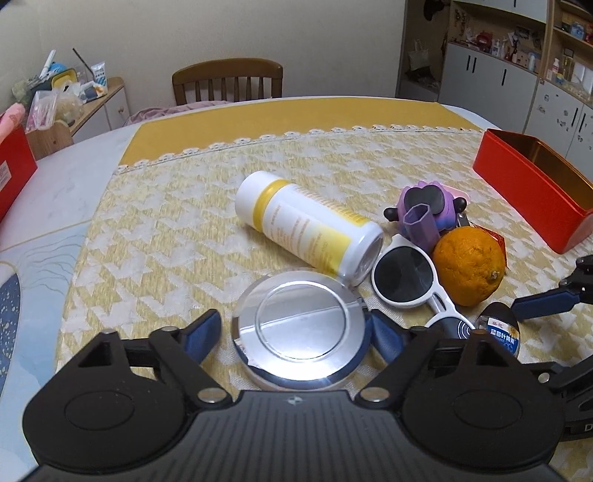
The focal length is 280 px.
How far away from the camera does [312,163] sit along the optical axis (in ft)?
1.00

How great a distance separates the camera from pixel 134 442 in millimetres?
39

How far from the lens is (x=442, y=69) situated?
2017 mm

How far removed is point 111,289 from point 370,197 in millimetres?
246

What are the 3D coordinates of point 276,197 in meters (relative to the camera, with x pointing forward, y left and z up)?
(0.188, 0.012, 0.034)

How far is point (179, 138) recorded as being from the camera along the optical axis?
1.210 feet

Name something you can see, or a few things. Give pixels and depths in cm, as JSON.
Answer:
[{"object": "round silver tin", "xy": [300, 326], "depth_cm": 13.1}, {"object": "yellow patterned tablecloth", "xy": [166, 230], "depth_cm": 22.7}, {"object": "chair", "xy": [223, 75], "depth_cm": 90.1}]

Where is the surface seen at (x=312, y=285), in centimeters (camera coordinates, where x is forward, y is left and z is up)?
(14.7, -1.0, -2.0)

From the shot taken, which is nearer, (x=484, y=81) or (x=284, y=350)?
(x=284, y=350)

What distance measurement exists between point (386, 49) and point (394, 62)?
3.60 inches

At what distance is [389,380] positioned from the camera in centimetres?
6.4

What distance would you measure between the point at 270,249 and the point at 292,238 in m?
0.04

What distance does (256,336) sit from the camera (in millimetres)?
129

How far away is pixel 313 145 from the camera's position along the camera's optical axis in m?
0.34

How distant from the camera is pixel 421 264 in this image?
0.17 meters

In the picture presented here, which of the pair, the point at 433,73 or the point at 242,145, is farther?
the point at 433,73

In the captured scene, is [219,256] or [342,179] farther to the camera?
[342,179]

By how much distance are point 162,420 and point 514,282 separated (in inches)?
10.34
